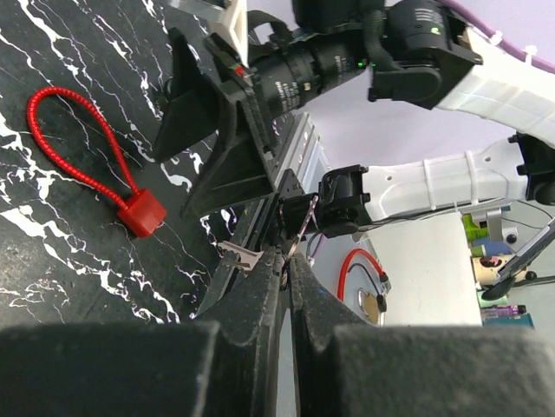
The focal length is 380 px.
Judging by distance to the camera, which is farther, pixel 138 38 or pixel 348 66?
pixel 138 38

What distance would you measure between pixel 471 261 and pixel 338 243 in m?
2.400

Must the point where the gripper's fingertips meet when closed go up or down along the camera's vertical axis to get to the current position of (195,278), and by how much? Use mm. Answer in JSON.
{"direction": "down", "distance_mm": 55}

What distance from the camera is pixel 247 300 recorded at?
0.092 m

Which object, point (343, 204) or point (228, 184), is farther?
point (343, 204)

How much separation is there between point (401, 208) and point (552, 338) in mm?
2569

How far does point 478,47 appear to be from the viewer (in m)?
0.298

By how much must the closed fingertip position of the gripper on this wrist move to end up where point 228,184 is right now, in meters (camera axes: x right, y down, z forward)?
(-0.041, -0.038, 0.149)

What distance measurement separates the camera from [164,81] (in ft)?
1.389

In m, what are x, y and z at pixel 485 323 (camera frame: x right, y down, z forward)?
(1.410, 0.779, 2.470)

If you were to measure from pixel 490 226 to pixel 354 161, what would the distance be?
1.222 ft

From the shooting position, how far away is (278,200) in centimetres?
59.7

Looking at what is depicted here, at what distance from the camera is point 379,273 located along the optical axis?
1.021 meters

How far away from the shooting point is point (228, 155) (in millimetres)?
284

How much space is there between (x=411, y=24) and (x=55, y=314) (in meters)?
0.341

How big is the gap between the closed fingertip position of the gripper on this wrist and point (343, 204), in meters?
0.379

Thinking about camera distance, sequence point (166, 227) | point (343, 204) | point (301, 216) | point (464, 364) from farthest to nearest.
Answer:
point (301, 216) > point (343, 204) > point (166, 227) > point (464, 364)

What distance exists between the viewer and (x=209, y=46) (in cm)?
27.9

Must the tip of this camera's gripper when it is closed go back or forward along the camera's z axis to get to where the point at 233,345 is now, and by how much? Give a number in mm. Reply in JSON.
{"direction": "back", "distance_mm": 107}

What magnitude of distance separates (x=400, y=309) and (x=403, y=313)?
35 mm

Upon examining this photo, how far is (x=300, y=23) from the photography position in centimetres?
29.8

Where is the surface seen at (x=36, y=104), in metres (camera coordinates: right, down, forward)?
(-0.182, -0.078, 0.288)

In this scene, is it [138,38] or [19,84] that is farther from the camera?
[138,38]

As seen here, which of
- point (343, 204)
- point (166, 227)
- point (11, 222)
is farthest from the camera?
point (343, 204)

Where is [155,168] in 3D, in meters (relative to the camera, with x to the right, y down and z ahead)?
(-0.124, -0.041, 0.386)

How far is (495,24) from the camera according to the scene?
602mm

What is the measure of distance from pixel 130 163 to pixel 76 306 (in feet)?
0.452
